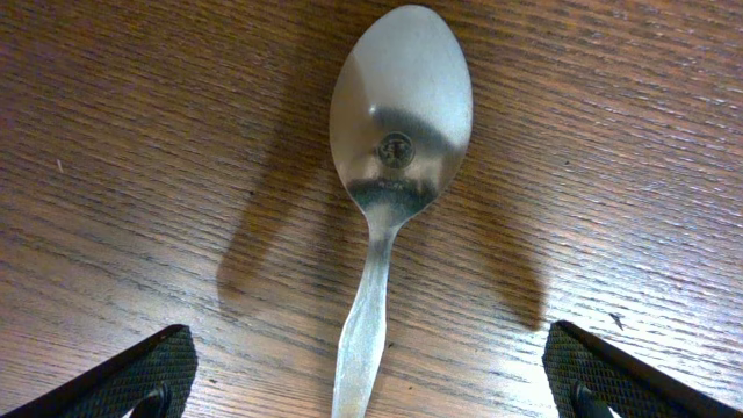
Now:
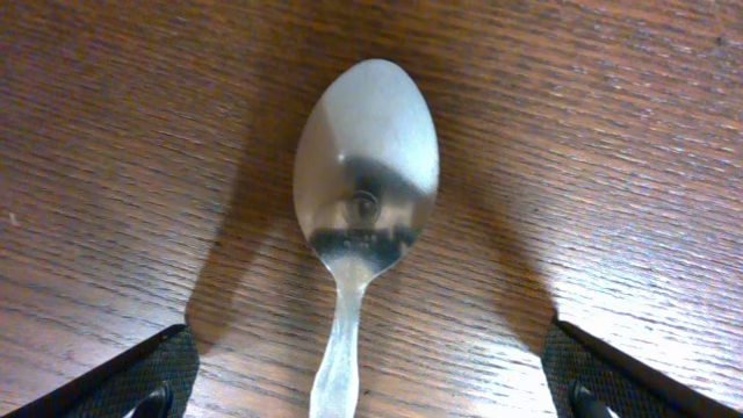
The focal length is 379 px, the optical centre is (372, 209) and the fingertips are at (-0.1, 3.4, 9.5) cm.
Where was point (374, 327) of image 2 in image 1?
[401, 280]
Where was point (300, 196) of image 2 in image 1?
[335, 138]
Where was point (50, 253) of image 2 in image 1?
[92, 200]
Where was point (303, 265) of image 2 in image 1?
[333, 216]
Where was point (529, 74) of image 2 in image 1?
[567, 21]
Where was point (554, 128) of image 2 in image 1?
[589, 77]
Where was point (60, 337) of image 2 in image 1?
[102, 282]
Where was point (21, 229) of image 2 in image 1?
[67, 176]
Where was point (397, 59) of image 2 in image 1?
[433, 5]
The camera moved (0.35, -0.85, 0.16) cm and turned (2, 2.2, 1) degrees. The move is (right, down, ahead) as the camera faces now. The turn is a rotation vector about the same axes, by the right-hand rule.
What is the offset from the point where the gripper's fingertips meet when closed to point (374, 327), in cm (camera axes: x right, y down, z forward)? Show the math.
Match in image 1: (401, 280)
Lens distortion: small
Corrected for the turn = (401, 280) rotated by (-2, -2.2, -1) degrees = (388, 293)
Parallax in y = 293 - 327 = -34 px
Pixels from centre = 293 - 209 = 84 px
Depth = (focal length × move down - pixels from centre × move ahead) / parallax = (379 × (-0.85) - 84 × 0.16) / (-34) = (-322.15 - 13.44) / (-34) = -335.59 / (-34) = 9.9 cm
Right of the camera = (x - centre x) × depth / focal length = (374 - 372) × 9.9 / 379 = 0.1 cm
Down from the camera = (y - centre y) × depth / focal length = (327 - 209) × 9.9 / 379 = 3.1 cm
From the fingertips = (right, down, depth) - fingertips = (0.1, 3.1, 9.9) - (-0.1, 3.4, 9.5) = (0.2, -0.3, 0.4) cm
Between the fingers? yes
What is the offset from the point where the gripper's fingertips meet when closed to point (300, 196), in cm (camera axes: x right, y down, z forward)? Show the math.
Match in image 1: (335, 138)
Lens distortion: small
Corrected for the turn = (335, 138) rotated by (-2, -2.2, -1) degrees = (319, 152)
Parallax in y = 152 - 196 = -44 px
Pixels from centre = 152 - 209 = -57 px
Depth = (focal length × move down - pixels from centre × move ahead) / parallax = (379 × (-0.85) - (-57) × 0.16) / (-44) = (-322.15 - (-9.12)) / (-44) = -313.03 / (-44) = 7.1 cm
Right of the camera = (x - centre x) × depth / focal length = (300 - 372) × 7.1 / 379 = -1.3 cm
Down from the camera = (y - centre y) × depth / focal length = (196 - 209) × 7.1 / 379 = -0.2 cm
From the fingertips = (right, down, depth) - fingertips = (-1.3, -0.2, 7.1) - (-0.1, 3.4, 9.5) = (-1.2, -3.6, -2.4) cm
Between the fingers? no
